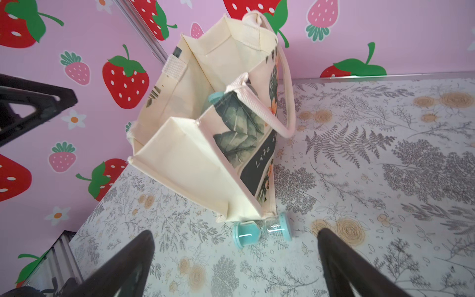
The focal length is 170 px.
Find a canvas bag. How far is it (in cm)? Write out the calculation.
Position in the image: (206, 153)
Edge pixels: (188, 198), (276, 36)
Span in the image = √((276 - 188)² + (198 - 36)²) = 184 px
True span ≈ 25.1 cm
Depth = focal length × true span / span in the image = 170 × 25.1 / 184 = 23.2 cm
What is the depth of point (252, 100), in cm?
19.3
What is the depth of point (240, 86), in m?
0.186
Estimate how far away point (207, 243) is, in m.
0.357
